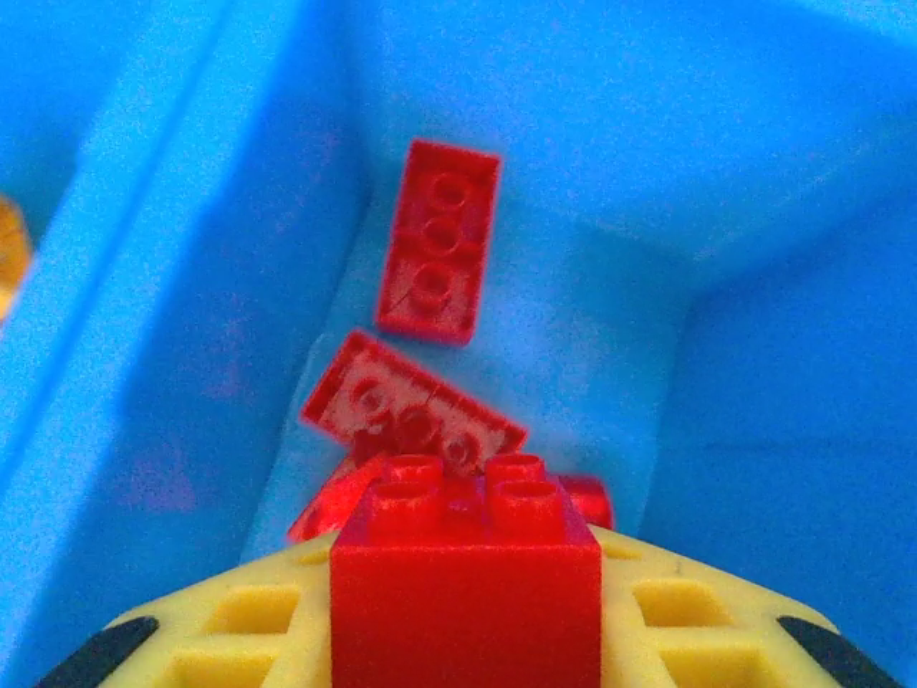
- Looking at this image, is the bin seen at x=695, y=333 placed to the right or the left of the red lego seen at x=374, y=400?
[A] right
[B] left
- A
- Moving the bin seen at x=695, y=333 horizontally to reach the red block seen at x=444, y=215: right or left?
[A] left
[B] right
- A
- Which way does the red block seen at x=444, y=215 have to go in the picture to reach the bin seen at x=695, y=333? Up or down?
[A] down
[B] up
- A
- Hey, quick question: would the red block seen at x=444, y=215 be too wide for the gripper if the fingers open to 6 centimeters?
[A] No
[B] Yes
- A
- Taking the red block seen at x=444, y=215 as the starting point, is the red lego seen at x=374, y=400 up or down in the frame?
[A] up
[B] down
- B
